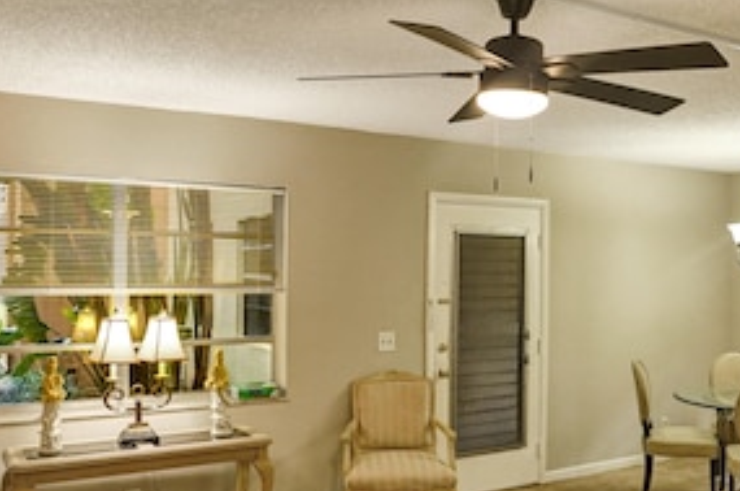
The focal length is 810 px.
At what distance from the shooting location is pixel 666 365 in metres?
6.64

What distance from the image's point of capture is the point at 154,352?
4.39 metres

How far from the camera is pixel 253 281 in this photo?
16.5 feet

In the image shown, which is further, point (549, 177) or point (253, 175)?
point (549, 177)

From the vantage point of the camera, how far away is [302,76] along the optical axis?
12.5 feet

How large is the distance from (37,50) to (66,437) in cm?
208

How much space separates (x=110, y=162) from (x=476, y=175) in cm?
246

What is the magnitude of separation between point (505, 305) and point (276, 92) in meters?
2.53

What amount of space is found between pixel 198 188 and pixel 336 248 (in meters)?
0.93

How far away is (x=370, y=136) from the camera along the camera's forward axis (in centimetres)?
529

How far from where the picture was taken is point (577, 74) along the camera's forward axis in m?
2.32

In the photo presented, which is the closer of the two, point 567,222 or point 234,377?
point 234,377

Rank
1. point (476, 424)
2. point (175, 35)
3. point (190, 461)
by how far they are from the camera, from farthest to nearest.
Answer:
point (476, 424) > point (190, 461) > point (175, 35)

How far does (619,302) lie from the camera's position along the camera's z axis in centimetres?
637

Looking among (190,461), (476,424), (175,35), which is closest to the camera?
(175,35)

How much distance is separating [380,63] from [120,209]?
1.90 m

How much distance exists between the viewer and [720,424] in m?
5.28

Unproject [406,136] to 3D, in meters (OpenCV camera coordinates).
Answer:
(0.26, -0.73, 5.39)

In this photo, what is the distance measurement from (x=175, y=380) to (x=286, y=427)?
28.4 inches

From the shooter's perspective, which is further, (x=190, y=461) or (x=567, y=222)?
(x=567, y=222)

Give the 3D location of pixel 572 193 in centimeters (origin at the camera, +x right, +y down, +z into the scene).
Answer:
(158, -40, 610)

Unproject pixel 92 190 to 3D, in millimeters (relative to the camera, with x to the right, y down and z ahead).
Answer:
(-1499, -298, 4566)

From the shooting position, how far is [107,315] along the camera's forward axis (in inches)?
181
